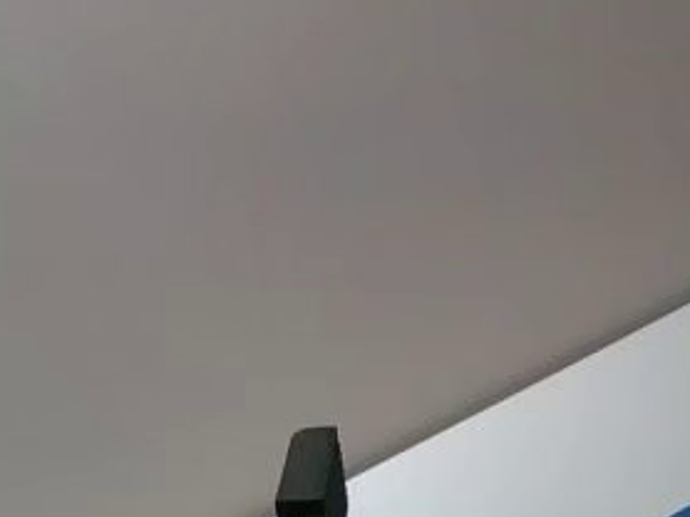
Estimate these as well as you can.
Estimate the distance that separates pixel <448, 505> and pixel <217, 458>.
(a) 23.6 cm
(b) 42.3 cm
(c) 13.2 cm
(c) 13.2 cm
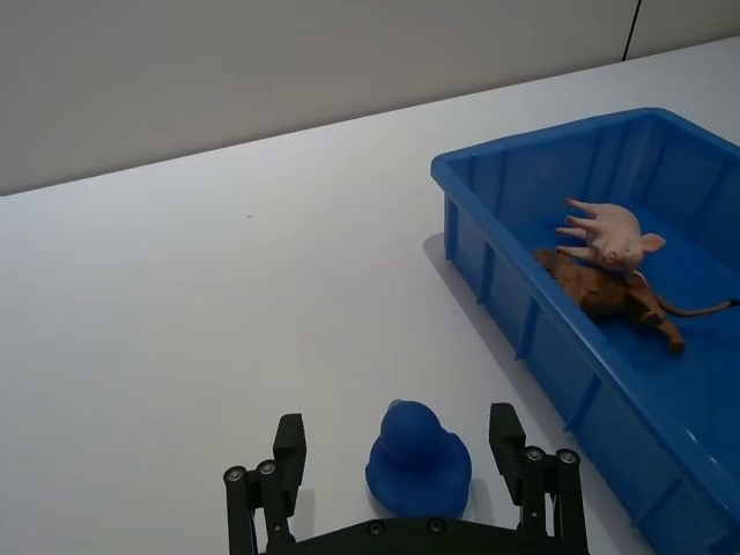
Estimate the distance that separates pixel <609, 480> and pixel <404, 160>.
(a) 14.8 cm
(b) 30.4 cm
(b) 30.4 cm
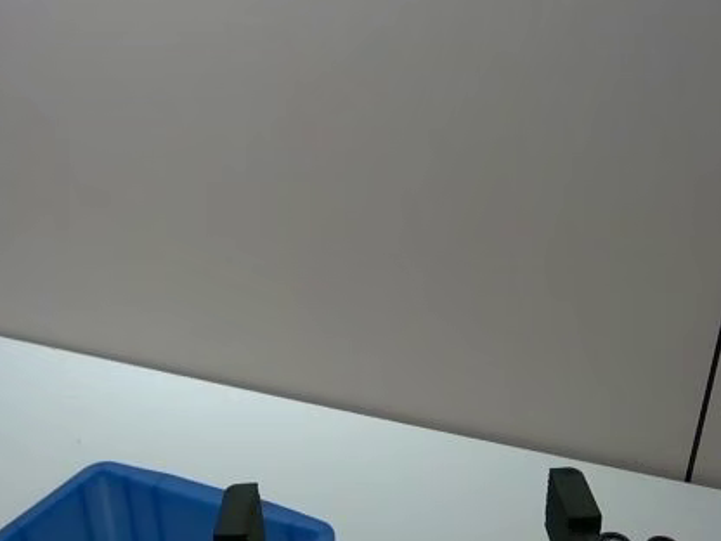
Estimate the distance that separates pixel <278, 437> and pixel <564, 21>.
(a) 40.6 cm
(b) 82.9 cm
(a) 40.6 cm
